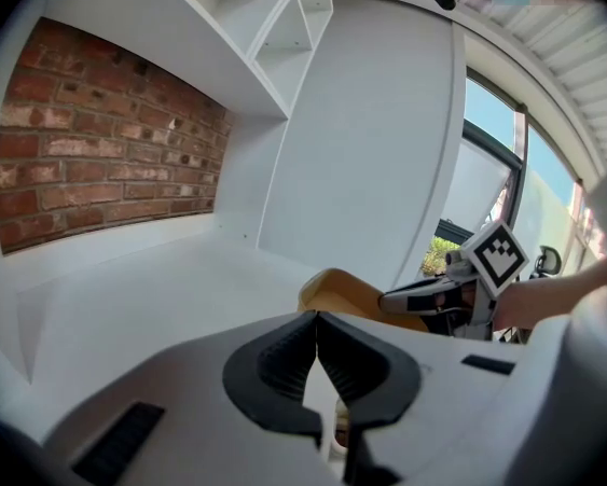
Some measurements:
Report the depth value at point 383,282. In centimeters, please. 89.5 cm
Check whether the distance from the camera to point 427,122 is below 20 cm. no
How much distance separates the camera from point 262,203 (centimeters)? 59.5 cm
How far does the camera sit from point 261,185 (centimeters)? 57.8 cm
Is point 368,339 more remote from the camera than point 294,170? no
Report the point-to-point distance between point 383,282 and point 261,185. In centimeters, please. 83.8 cm
